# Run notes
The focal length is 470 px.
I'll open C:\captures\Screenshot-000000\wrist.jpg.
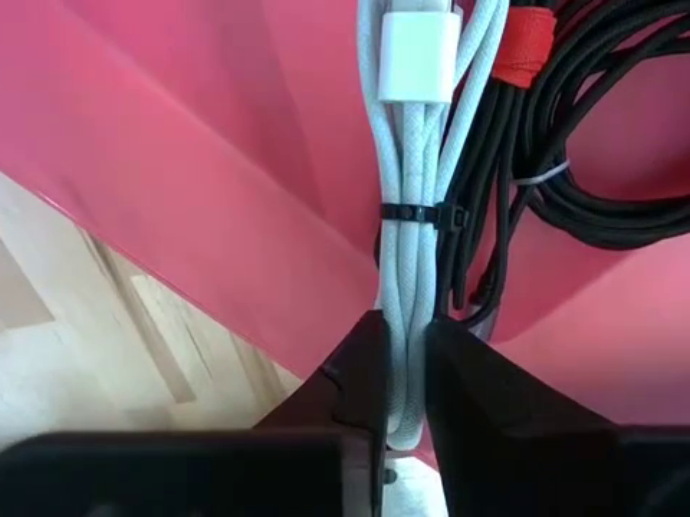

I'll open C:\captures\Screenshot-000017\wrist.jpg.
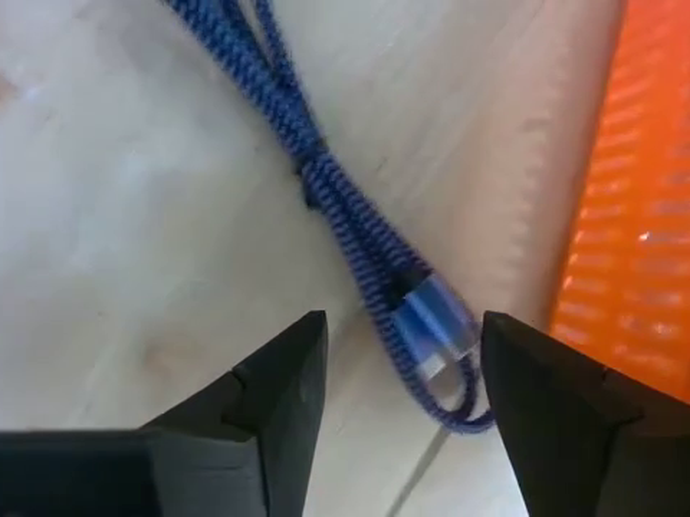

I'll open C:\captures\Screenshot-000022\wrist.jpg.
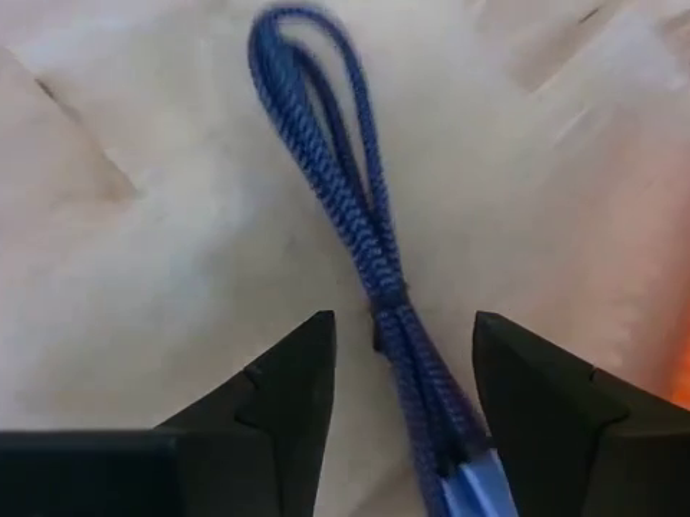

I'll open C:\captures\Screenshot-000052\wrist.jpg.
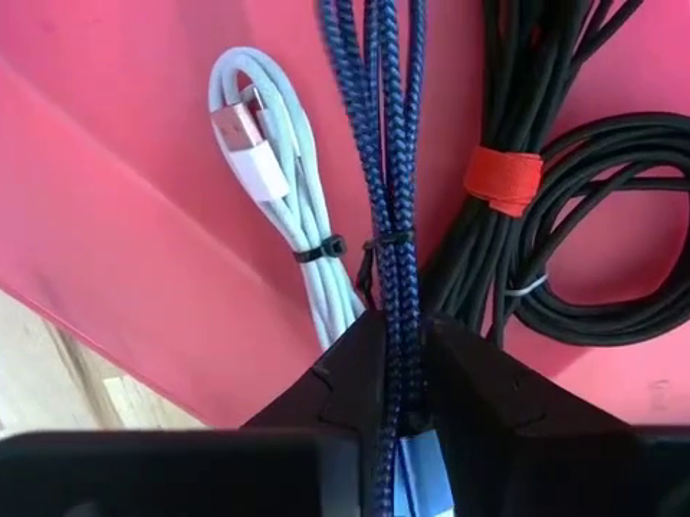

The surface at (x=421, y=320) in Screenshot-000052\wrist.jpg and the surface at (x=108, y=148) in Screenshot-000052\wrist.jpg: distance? 11.5 cm
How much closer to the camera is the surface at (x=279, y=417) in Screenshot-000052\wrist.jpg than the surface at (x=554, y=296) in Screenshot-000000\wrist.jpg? 12.5 cm
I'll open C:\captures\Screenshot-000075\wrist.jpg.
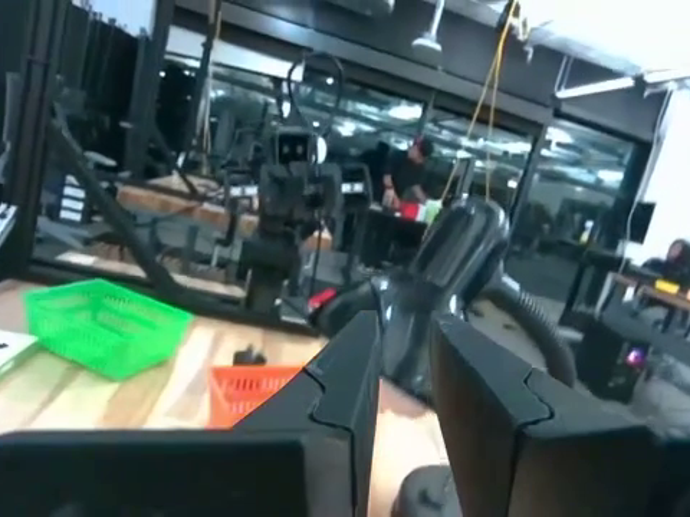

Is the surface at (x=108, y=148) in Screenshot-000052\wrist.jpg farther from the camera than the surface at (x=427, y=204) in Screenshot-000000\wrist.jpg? yep
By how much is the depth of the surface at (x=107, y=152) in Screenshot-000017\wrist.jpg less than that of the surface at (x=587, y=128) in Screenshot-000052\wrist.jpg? 3.7 cm
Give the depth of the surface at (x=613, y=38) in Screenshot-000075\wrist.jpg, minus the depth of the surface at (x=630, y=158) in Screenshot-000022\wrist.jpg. 330.9 cm
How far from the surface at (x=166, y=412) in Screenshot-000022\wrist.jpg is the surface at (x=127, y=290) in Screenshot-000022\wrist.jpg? 2.9 cm
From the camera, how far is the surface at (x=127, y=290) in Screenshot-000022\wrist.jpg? 10.8 cm
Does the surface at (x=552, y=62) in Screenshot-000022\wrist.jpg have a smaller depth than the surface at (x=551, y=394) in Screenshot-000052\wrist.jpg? nope
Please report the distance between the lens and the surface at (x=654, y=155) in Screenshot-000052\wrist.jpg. 14.2 cm
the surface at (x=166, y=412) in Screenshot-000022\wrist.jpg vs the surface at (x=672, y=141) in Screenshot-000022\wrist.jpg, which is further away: the surface at (x=672, y=141) in Screenshot-000022\wrist.jpg
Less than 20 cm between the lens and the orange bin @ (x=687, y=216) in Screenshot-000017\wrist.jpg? yep
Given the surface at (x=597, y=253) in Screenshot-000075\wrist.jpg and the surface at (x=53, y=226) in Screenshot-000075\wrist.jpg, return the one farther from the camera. the surface at (x=597, y=253) in Screenshot-000075\wrist.jpg
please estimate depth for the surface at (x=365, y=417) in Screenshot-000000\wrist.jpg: 6.1 cm
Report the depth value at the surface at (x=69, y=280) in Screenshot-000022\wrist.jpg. 10.6 cm
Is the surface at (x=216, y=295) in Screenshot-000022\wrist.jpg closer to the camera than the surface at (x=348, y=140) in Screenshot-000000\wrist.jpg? yep
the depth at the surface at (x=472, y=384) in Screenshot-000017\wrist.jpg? 13.1 cm
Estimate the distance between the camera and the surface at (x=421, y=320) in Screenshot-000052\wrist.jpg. 10.6 cm
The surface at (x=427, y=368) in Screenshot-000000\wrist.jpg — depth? 9.3 cm
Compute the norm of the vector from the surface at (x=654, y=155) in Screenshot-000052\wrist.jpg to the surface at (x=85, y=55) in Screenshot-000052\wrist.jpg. 17.7 cm
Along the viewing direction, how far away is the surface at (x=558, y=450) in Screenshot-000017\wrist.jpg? 7.1 cm
